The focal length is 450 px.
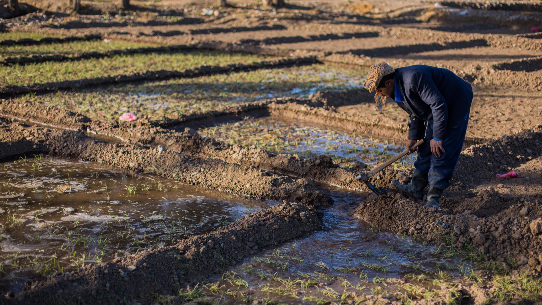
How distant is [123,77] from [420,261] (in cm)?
864

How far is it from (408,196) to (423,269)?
4.47ft

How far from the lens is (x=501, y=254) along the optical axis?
3.91 metres

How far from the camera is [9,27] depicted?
57.0 feet

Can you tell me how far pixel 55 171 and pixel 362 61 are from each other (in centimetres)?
930

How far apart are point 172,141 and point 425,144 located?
3.75m

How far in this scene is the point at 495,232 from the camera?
3998mm

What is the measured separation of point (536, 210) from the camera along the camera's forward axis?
13.8 ft

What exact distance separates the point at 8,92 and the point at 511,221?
934 cm

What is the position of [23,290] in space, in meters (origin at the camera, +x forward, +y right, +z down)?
(3.42, -1.88, 1.05)

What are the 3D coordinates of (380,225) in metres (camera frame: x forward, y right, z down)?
(4.59, 1.13, 0.74)

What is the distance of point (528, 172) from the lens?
5.62 meters

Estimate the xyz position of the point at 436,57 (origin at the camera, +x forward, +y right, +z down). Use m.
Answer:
(13.85, 5.12, -2.93)

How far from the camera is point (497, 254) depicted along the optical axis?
3.93m

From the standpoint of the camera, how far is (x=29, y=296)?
313 cm

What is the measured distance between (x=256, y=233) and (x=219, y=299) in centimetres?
101

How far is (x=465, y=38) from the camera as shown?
1647cm

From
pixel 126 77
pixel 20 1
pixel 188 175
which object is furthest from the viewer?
pixel 20 1

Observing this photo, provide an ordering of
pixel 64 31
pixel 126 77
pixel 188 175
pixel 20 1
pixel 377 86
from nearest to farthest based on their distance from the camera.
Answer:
pixel 377 86, pixel 188 175, pixel 126 77, pixel 64 31, pixel 20 1

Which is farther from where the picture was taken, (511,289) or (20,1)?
(20,1)

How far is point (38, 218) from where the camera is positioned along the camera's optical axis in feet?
15.1

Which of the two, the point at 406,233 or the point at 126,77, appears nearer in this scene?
the point at 406,233

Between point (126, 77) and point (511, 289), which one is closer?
point (511, 289)
